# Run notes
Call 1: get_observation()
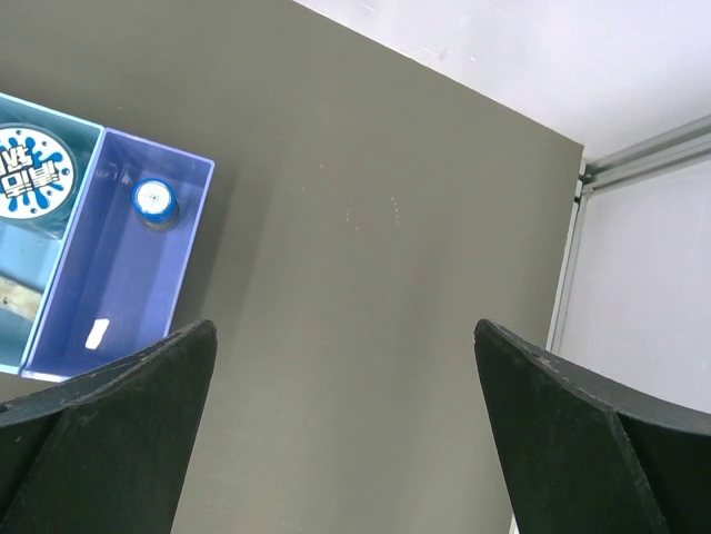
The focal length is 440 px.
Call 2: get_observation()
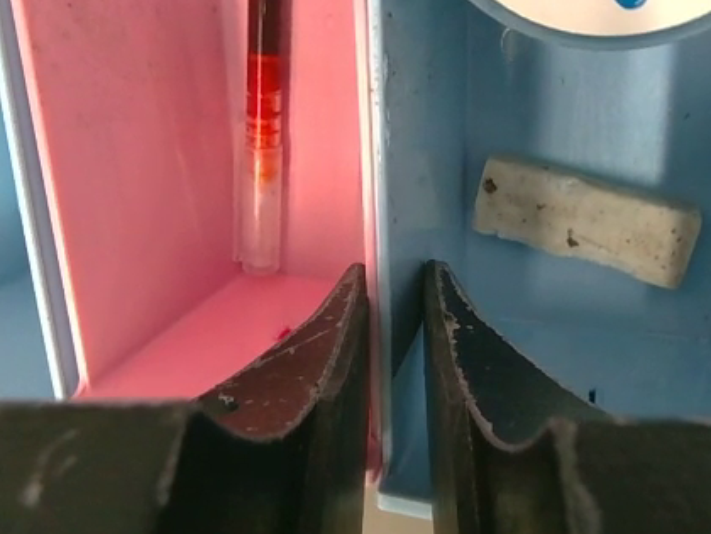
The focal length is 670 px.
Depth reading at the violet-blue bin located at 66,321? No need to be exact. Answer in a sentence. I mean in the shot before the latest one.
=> From the lens, the violet-blue bin located at 66,321 is about 316 millimeters away.
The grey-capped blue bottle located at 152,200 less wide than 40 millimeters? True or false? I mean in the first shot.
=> True.
